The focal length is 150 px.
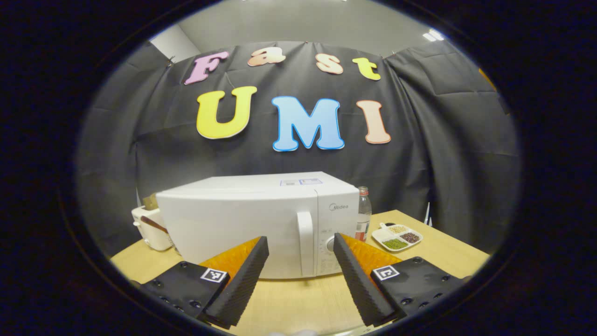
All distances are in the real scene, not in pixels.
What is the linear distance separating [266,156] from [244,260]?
0.609 meters

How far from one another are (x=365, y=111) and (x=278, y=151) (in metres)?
0.570

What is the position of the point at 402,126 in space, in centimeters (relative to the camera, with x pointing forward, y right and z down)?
(74.8, 67.4, -32.2)

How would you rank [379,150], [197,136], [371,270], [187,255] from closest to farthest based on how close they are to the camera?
[371,270], [187,255], [197,136], [379,150]

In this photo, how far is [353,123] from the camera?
0.738 metres

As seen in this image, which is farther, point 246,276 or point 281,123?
point 281,123

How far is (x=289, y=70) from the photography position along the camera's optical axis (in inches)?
27.66

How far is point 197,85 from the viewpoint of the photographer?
61.9cm

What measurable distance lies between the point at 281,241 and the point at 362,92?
99.0 cm

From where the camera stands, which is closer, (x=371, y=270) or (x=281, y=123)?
(x=371, y=270)

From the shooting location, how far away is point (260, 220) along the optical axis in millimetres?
239

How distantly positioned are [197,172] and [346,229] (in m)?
0.700

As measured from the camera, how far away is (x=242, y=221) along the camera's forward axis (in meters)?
0.237

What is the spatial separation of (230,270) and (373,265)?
101mm

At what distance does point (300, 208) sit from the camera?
241 millimetres

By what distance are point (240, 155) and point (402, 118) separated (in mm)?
1007

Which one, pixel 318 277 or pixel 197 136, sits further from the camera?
pixel 197 136

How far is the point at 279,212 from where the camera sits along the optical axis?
0.783 ft

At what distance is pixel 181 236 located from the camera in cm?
22.6

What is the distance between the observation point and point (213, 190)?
27.8 cm

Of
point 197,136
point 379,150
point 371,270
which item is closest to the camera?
point 371,270

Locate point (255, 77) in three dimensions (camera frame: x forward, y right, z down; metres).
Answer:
(0.675, -0.242, -0.607)

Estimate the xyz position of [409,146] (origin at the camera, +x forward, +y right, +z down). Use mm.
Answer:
(740, 713, -177)
